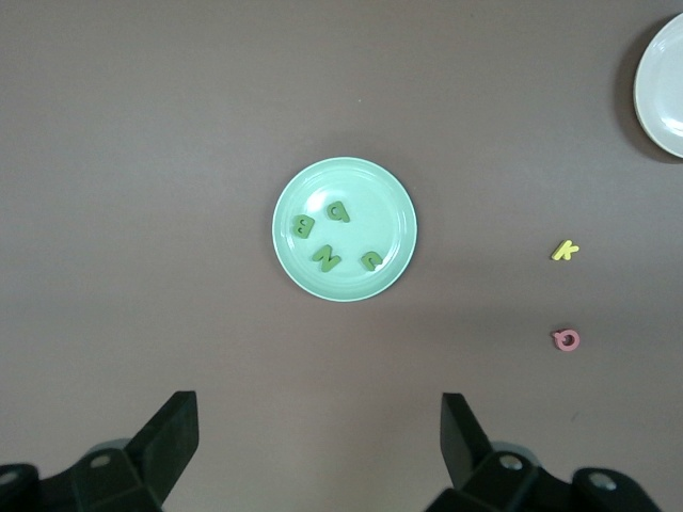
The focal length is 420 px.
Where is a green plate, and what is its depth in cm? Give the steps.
Position in the image: (345, 223)
Edges: (313, 166), (377, 293)
Span in pixels = √((377 − 313)² + (293 − 166)²) = 142 px
Real span ≈ 19.8 cm
Depth = focal length × real span / span in pixels = 420 × 19.8 / 142 = 58.6 cm
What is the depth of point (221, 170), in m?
0.588
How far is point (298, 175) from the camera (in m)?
0.562
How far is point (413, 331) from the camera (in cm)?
61.5
